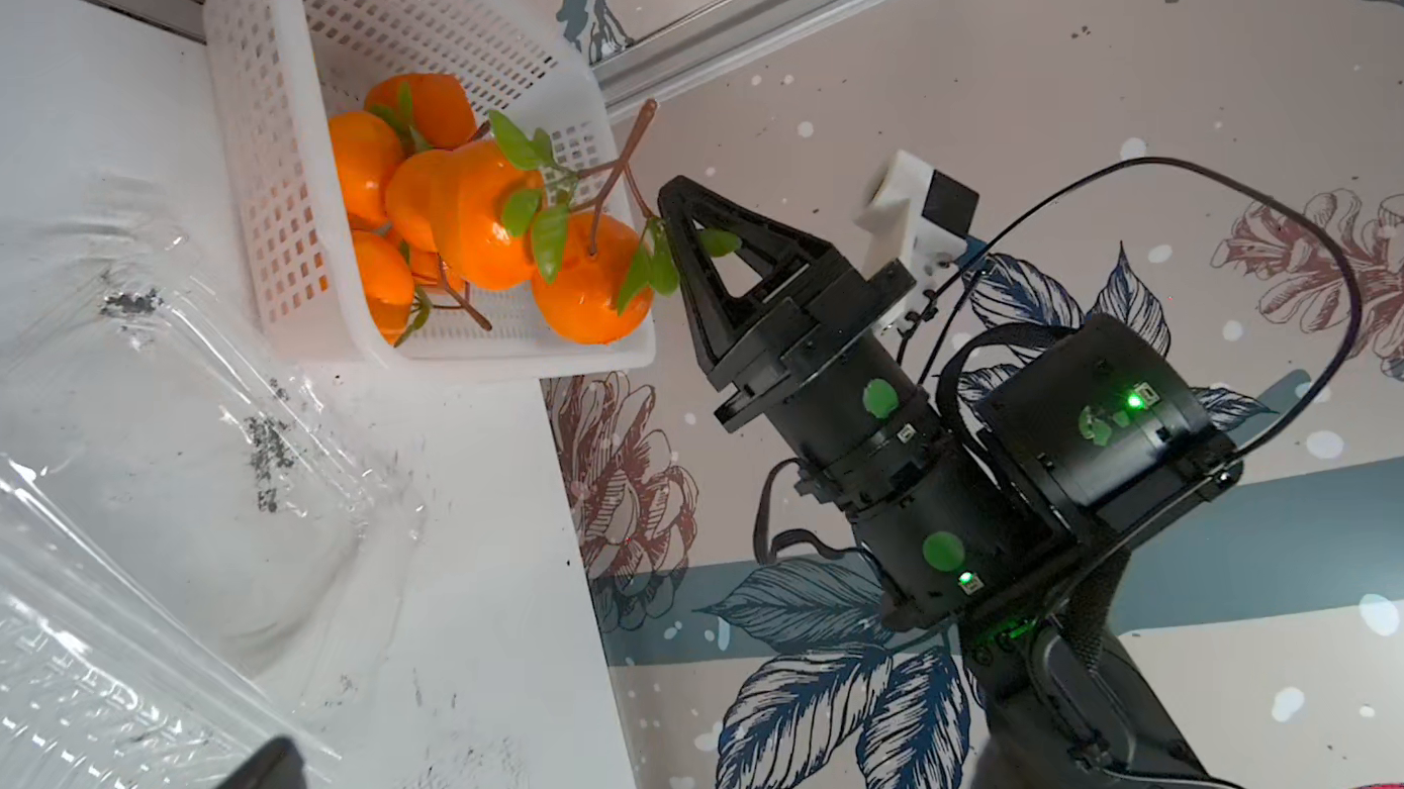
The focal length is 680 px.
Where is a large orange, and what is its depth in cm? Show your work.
Pixel: (487, 256)
Edges: (478, 285), (492, 141)
Size in pixels = sqrt((492 - 478)^2 + (285 - 141)^2) = 145 px
True size: about 7.1 cm
Depth = focal length * true size / size in pixels = 680 * 7.1 / 145 = 33.3 cm
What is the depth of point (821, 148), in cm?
56.9
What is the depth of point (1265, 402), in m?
0.444
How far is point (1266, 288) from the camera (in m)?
0.442
